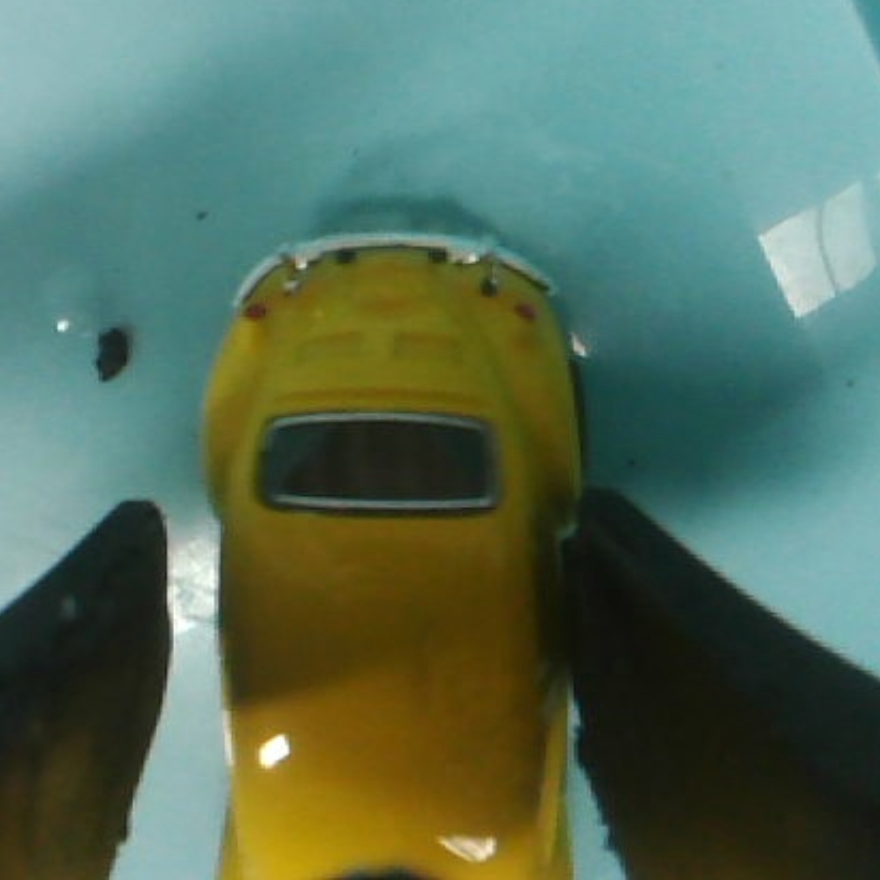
The side-to-side move that centers the gripper on the yellow beetle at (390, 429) is 3 mm to the right.
In the gripper's camera frame, the direction toward the yellow beetle is up.
